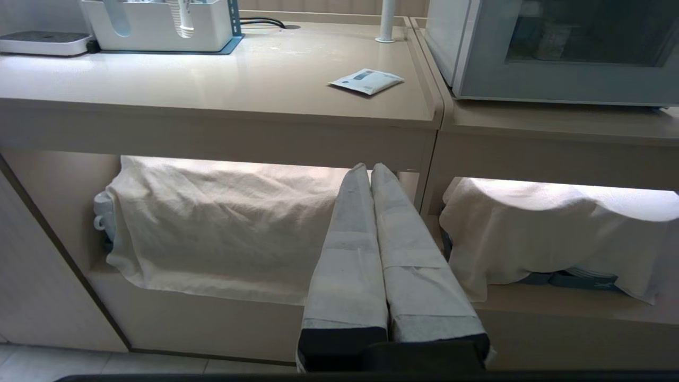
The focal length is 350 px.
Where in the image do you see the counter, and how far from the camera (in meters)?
(212,90), 0.625 meters

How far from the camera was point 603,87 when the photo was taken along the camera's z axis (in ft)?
1.888

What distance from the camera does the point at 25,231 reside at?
783 millimetres

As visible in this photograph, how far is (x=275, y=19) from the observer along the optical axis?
1047 mm

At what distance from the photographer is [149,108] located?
0.570 m

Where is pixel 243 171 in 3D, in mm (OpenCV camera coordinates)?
(-254, -66, 912)

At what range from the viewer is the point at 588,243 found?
0.815 meters

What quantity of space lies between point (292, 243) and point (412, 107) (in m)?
0.464

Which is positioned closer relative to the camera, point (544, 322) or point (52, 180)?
point (52, 180)

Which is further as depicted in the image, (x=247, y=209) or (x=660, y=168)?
(x=247, y=209)

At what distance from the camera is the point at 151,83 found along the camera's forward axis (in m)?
0.652

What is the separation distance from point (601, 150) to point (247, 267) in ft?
2.632

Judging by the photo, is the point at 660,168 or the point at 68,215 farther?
the point at 68,215

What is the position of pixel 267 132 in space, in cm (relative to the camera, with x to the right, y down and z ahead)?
(-12.2, -10.8, 58.2)

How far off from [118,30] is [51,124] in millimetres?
298

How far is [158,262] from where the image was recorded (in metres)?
0.919

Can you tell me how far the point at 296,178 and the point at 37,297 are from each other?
0.802 metres

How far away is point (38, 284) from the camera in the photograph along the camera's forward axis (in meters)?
0.915
